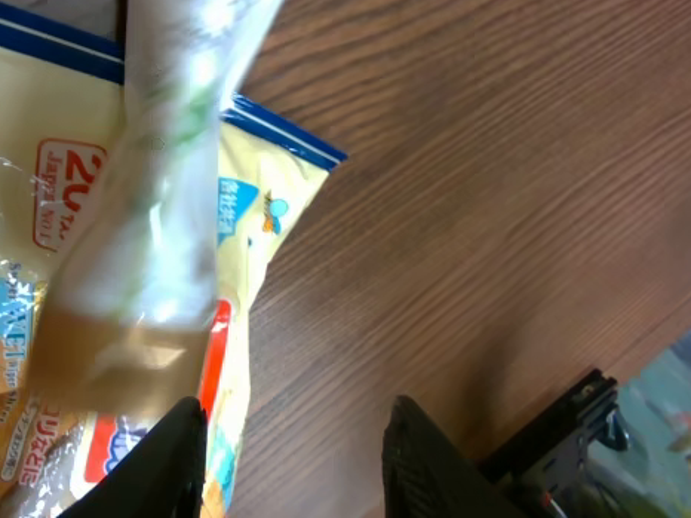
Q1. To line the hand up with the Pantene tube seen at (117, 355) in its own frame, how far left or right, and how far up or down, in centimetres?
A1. 6 centimetres to the left, 4 centimetres down

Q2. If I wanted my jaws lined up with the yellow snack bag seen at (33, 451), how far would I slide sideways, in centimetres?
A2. 9 centimetres to the left

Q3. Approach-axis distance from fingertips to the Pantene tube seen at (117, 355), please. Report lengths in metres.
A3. 0.07 metres

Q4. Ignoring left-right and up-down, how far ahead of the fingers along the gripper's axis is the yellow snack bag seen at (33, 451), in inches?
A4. 2 inches

